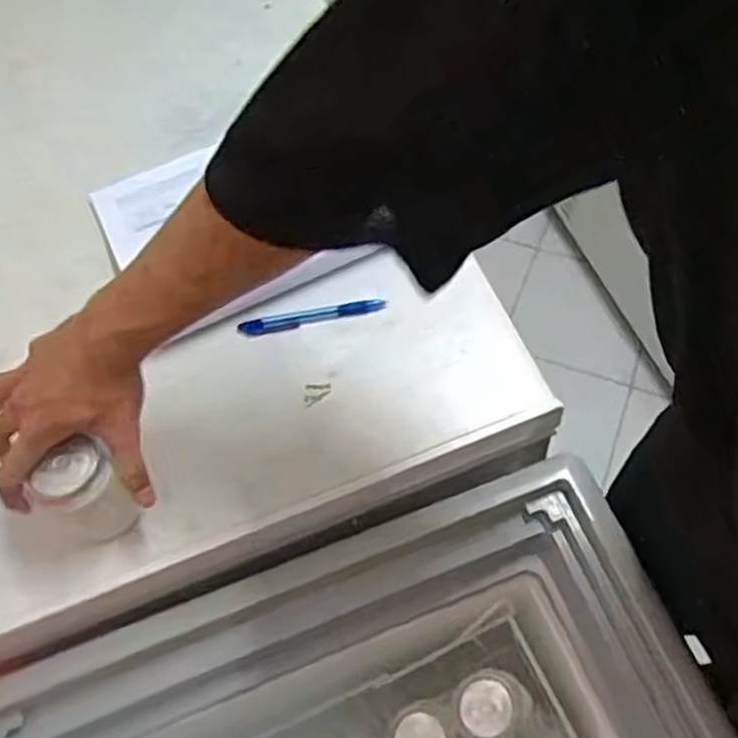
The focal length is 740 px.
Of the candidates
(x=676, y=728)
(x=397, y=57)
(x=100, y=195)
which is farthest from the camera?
(x=100, y=195)

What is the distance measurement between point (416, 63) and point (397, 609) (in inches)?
18.56

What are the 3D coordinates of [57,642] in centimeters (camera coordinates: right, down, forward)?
(-24.9, 22.0, 63.4)

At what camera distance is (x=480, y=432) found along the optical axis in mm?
639

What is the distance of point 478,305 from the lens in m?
0.67

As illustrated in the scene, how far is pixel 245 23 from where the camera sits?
36.42 inches

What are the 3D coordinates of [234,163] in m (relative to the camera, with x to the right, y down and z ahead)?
(-0.078, -0.121, 0.439)

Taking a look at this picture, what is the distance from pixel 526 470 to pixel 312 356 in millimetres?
221

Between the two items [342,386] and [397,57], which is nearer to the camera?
[397,57]

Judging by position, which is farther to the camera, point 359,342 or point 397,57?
point 359,342

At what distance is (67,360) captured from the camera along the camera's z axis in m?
0.54

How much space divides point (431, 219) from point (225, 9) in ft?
2.06

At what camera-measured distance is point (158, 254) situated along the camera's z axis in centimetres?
48.0

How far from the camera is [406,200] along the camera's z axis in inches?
17.15

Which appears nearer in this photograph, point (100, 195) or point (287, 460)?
point (287, 460)

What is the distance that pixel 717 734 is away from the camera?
606mm

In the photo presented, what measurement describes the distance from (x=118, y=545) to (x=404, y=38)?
463 mm

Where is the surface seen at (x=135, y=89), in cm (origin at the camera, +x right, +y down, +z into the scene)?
(-25.9, -31.2, 84.0)

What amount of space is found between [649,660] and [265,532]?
0.35 metres

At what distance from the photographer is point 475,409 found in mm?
642

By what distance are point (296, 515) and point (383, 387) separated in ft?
0.44

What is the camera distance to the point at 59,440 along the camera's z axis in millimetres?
559

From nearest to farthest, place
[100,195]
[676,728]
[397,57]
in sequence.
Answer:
[397,57] < [676,728] < [100,195]
